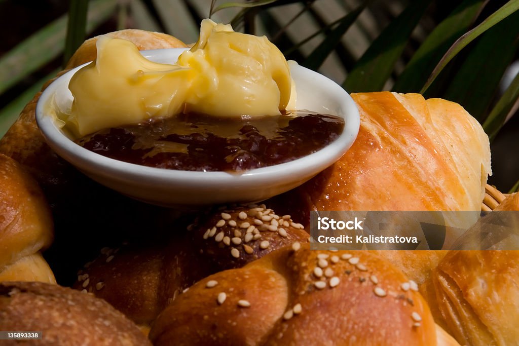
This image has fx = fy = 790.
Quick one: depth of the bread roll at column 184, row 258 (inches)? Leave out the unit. 9.8
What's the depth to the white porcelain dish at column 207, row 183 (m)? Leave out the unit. 0.236
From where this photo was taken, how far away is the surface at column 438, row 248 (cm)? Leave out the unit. 28.1
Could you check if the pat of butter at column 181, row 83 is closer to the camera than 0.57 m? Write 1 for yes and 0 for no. 1
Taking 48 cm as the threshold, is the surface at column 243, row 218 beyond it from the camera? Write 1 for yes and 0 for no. 0
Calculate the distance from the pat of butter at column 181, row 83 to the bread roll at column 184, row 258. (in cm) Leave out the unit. 5.8
